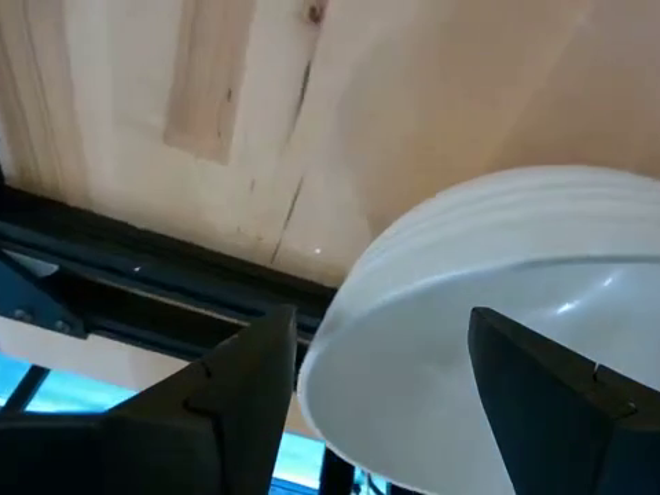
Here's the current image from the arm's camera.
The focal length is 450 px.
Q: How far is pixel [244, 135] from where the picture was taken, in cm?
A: 16.5 cm
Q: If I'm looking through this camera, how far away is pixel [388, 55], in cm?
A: 13.5 cm
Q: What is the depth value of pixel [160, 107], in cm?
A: 16.3 cm
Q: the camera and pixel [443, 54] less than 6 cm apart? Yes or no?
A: No
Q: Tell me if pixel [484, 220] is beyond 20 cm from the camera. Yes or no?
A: No
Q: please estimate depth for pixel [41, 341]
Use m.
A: 0.304 m
